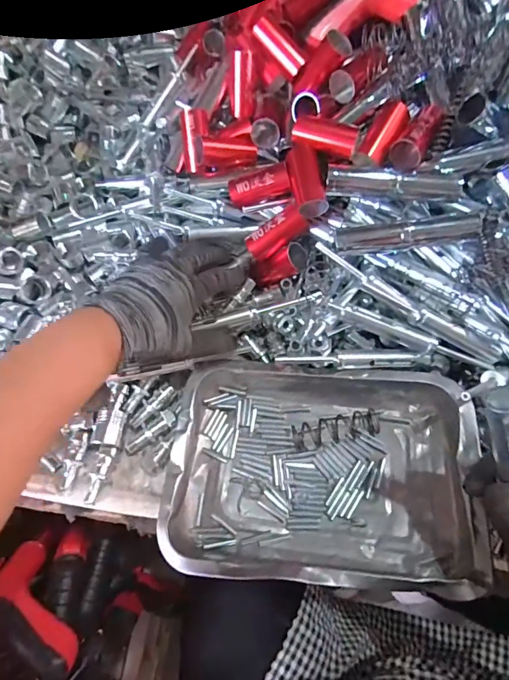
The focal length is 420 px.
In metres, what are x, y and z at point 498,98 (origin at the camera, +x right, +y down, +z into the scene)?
(0.231, -0.229, 0.395)

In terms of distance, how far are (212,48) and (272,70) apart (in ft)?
0.49

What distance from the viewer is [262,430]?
15.71 inches

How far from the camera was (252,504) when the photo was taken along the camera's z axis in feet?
1.22

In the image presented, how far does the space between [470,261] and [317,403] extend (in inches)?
7.56

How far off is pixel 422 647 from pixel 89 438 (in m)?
0.51

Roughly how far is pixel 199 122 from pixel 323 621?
0.57 metres

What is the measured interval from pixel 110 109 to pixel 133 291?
348mm

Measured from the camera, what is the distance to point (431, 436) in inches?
14.83

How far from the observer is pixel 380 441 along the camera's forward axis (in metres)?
0.38

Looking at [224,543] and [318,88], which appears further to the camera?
[318,88]

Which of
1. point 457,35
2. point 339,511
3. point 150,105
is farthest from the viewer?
point 150,105

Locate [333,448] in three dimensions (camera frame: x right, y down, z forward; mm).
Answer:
(73, 100, 386)

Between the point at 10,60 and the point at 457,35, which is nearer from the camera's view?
the point at 457,35

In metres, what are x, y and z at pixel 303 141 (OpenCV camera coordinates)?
(0.047, -0.191, 0.402)

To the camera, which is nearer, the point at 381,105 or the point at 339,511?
the point at 339,511

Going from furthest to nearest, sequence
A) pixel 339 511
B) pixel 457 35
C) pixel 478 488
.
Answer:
1. pixel 457 35
2. pixel 339 511
3. pixel 478 488

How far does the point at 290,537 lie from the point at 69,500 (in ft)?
0.66

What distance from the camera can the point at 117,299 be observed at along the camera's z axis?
1.148ft

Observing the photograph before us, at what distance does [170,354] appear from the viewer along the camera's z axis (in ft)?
1.17

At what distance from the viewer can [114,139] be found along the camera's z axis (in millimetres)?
519

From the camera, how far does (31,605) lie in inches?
15.61

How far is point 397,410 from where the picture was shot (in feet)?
1.29
